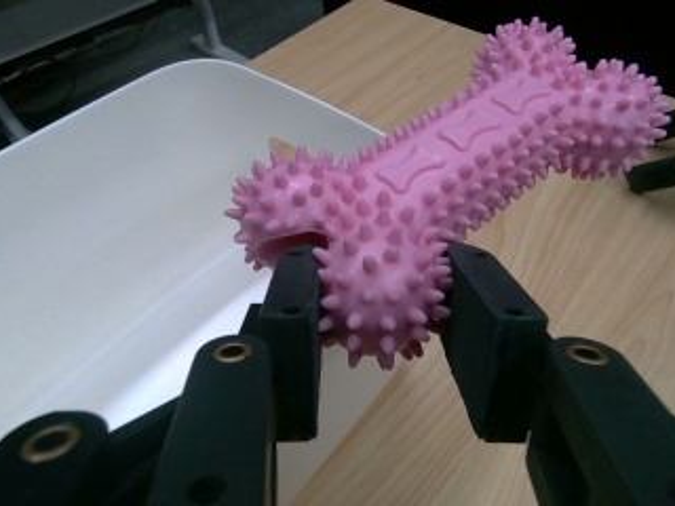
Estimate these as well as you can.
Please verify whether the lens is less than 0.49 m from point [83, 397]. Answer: Yes.
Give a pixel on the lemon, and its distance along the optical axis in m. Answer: I can't tell, because I don't see any lemon.
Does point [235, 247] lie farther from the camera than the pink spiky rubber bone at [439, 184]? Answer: Yes.
